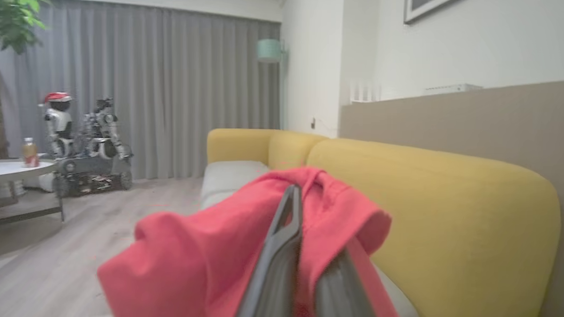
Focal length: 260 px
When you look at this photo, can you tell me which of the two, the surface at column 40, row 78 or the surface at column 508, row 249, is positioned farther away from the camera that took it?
the surface at column 40, row 78
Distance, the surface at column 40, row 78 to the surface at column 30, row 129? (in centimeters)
~60 centimetres
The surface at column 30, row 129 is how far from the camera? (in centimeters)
~310 centimetres
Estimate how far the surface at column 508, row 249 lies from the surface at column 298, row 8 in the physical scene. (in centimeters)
~289 centimetres
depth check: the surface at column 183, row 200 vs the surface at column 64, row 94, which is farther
the surface at column 64, row 94
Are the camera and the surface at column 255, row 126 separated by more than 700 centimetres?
no
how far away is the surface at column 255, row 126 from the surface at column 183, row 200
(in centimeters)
~155 centimetres
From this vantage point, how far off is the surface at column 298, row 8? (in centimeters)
~277 centimetres
